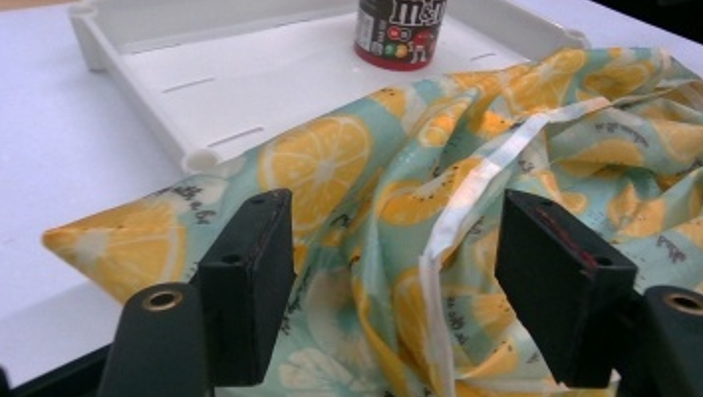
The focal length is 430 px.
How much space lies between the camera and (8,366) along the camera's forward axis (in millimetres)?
154

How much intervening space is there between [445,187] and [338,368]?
0.070 m

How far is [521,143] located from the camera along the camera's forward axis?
0.180 m

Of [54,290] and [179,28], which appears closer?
[54,290]

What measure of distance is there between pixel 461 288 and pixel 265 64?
0.735 feet

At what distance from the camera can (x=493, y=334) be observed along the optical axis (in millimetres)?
164

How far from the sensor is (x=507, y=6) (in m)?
0.377

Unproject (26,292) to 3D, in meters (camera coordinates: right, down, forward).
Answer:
(-0.131, 0.038, 0.174)

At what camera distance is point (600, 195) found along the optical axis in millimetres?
252

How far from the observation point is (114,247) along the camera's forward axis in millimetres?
123

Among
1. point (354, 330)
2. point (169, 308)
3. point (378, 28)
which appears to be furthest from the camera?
point (378, 28)

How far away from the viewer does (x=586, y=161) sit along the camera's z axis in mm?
254

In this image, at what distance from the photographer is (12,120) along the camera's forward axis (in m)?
0.244

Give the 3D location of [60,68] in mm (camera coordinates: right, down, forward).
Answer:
(-192, -86, 285)

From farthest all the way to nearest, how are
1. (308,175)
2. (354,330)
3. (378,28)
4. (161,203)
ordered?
(378,28) > (354,330) > (308,175) > (161,203)

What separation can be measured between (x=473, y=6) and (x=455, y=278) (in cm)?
31.7

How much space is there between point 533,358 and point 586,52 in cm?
16.5

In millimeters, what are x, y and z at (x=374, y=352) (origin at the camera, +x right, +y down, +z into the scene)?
(7, 49, 135)

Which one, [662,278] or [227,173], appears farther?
[662,278]

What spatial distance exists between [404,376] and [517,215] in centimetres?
7.0

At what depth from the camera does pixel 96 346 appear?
0.534 feet

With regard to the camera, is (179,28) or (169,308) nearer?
(169,308)

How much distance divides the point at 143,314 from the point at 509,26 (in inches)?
15.76
